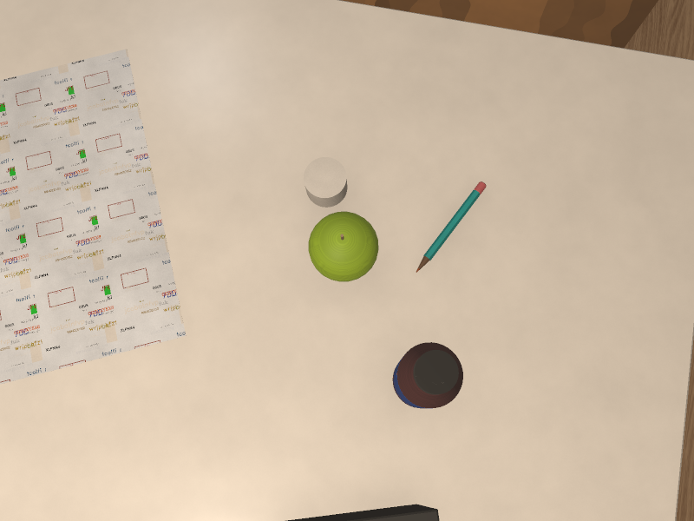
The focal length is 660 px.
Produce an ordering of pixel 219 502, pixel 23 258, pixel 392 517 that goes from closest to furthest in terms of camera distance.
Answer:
1. pixel 392 517
2. pixel 219 502
3. pixel 23 258

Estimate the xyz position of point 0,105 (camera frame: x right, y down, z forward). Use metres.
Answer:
(-0.342, -0.153, 0.653)

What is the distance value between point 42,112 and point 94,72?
6.4cm

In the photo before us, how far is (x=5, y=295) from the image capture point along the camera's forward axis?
2.003 feet

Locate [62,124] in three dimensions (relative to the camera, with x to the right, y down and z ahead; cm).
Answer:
(-27.9, -13.3, 64.6)

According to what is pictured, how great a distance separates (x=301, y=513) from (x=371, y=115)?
1.214ft

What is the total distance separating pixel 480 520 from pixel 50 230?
1.536 ft

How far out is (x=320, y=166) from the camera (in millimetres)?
600

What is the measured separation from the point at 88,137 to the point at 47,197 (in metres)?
0.070

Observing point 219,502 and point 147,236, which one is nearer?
point 219,502

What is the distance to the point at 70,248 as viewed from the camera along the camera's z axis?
2.030 ft

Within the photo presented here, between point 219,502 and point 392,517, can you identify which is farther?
point 219,502

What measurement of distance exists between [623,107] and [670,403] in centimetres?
27.9

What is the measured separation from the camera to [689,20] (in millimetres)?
1689

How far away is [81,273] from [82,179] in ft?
0.304

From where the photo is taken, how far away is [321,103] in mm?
644

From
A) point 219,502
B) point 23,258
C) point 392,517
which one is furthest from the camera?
point 23,258

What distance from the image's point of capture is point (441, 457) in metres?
0.570

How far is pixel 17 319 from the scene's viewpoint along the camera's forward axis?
0.605 meters

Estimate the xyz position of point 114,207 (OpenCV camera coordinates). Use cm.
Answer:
(-22.1, -5.1, 62.7)

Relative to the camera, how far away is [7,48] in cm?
66.6

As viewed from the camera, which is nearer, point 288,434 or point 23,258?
point 288,434

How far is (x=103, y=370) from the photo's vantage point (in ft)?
1.947
